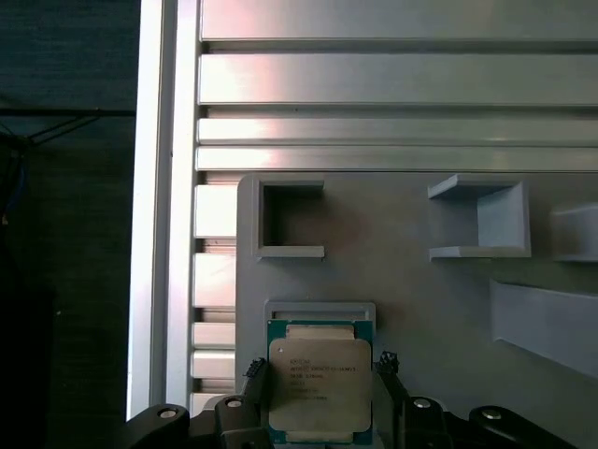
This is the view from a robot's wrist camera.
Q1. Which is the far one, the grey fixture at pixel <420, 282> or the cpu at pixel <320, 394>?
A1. the grey fixture

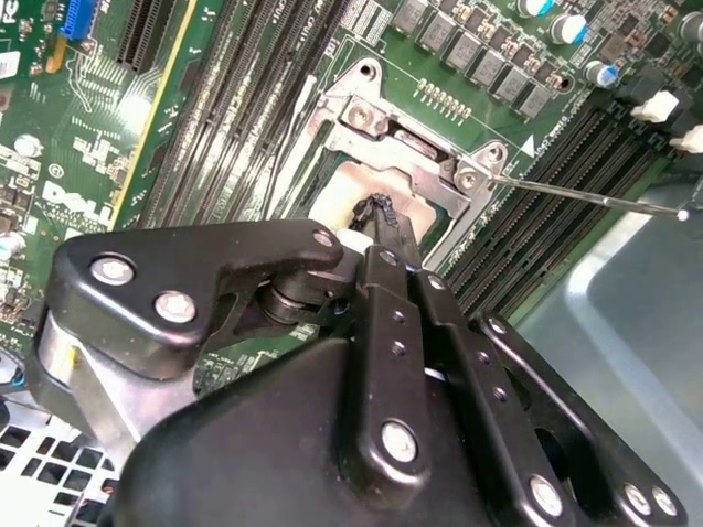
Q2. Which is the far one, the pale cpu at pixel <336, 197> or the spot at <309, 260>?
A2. the pale cpu at pixel <336, 197>

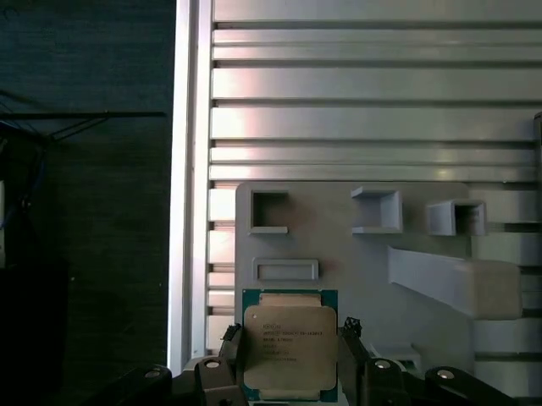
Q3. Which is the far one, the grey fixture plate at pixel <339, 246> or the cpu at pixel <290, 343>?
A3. the grey fixture plate

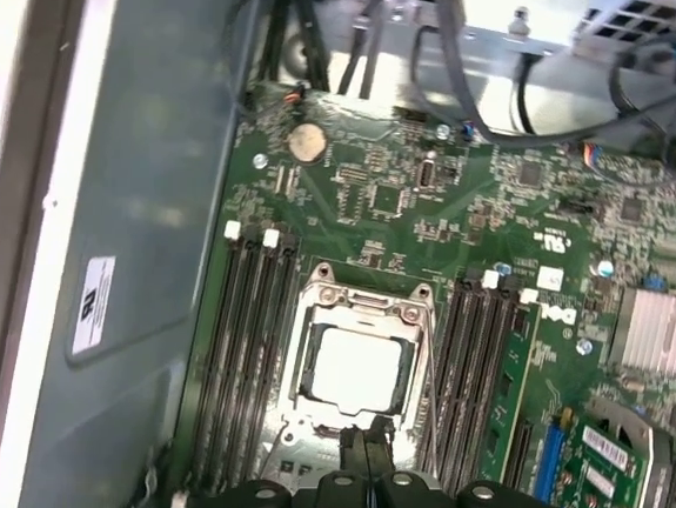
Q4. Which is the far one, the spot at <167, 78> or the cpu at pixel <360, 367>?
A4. the cpu at pixel <360, 367>

